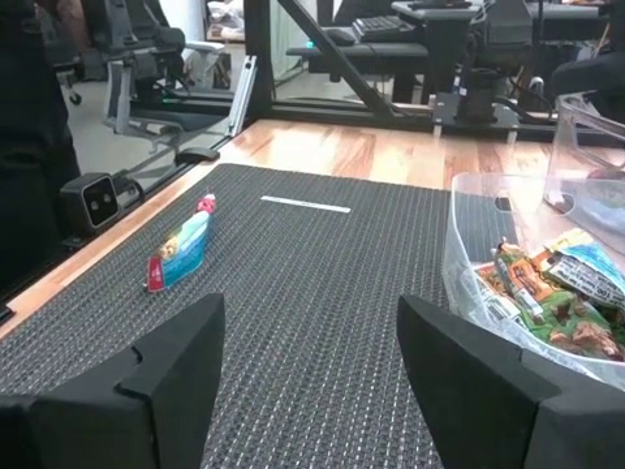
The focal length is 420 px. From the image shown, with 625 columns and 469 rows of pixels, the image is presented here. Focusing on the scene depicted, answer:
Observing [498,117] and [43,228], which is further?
[498,117]

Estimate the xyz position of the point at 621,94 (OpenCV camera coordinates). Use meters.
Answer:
(0.274, -0.125, 0.402)

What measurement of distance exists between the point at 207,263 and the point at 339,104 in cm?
49.2

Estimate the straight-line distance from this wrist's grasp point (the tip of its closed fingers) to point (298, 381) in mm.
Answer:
171

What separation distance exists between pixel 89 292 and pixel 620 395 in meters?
0.347

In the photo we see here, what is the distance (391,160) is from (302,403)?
16.50 inches

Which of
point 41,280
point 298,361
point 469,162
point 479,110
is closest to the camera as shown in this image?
point 298,361

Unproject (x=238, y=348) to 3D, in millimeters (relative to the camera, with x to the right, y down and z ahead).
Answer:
(-51, 78, 285)

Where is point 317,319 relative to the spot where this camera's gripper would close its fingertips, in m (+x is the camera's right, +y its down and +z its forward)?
(0.002, 0.044, 0.205)

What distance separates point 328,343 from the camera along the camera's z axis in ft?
0.964

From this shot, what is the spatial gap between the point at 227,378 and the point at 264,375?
2.4 cm

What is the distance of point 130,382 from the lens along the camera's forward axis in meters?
0.059

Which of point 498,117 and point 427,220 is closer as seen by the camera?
point 427,220

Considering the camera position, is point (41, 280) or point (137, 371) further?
point (41, 280)

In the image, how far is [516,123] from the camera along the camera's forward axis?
0.679 metres

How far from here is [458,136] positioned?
0.705 metres

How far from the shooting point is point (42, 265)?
355mm

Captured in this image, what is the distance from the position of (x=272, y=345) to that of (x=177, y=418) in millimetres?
226

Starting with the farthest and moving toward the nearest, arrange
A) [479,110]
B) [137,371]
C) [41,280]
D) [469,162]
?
1. [479,110]
2. [469,162]
3. [41,280]
4. [137,371]

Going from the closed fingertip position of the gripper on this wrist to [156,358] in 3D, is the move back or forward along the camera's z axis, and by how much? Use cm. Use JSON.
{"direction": "back", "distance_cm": 4.2}

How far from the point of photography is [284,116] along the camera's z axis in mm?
759

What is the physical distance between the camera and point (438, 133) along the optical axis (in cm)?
70.1

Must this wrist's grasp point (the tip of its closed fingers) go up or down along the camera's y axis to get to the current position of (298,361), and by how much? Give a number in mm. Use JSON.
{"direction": "down", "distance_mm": 64}

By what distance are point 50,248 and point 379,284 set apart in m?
0.305

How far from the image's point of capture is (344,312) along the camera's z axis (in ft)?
1.060

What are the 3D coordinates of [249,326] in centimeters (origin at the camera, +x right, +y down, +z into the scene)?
(-4.6, 6.7, 30.5)

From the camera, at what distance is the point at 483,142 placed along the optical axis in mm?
681
